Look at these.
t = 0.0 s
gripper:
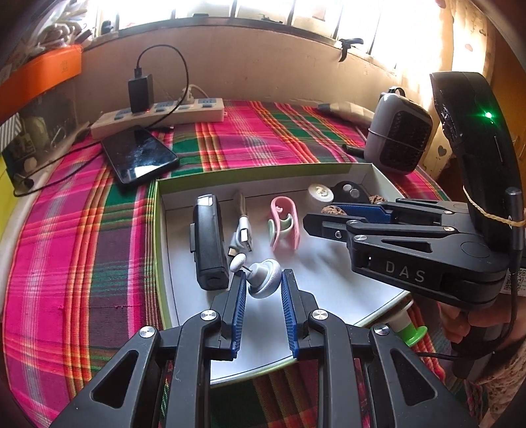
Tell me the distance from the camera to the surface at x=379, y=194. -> About 22.1 cm from the camera.
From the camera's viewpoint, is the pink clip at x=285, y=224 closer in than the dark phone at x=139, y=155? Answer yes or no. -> Yes
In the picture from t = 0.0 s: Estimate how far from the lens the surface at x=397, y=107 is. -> It's about 21.5 cm away.
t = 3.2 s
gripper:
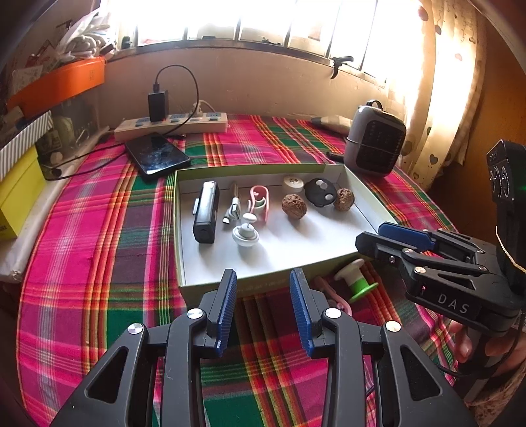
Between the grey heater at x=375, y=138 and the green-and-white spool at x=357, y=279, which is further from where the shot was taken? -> It would be the grey heater.
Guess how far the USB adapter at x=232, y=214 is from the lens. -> About 20.8 cm.
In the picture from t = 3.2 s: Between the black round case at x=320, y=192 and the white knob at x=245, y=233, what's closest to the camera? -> The white knob, I think.
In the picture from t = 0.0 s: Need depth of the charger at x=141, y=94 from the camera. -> It's roughly 25.7 cm from the lens.
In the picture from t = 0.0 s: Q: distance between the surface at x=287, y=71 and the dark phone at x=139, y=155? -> My estimate is 42.8 cm.
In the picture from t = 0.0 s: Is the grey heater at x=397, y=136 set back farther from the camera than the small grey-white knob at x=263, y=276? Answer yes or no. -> Yes
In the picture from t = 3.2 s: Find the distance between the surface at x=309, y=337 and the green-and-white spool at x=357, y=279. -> I'd say 11.5 cm.
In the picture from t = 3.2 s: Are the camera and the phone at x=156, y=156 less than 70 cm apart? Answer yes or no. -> Yes
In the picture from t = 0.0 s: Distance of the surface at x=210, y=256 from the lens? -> About 11.8 cm from the camera.
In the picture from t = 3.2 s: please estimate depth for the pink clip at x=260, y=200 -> 23.5 cm from the camera.
